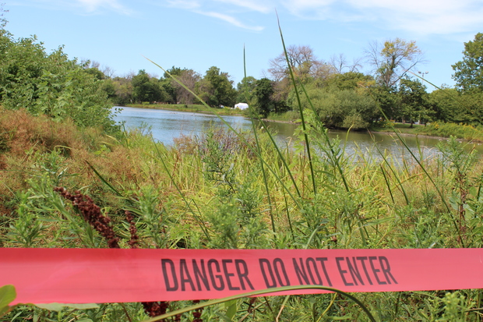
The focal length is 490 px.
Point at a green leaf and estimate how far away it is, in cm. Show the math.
Pixel: (66, 305)
Opposite edges: (35, 306), (98, 306)
Apparent span = 98 - 35 = 63 px
Physical span ≈ 9.0 cm
Depth = focal length * physical span / apparent span = 490 * 9.0 / 63 = 70.0 cm
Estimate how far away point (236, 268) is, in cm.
71.9
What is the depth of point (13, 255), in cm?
71.8
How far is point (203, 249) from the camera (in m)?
0.721
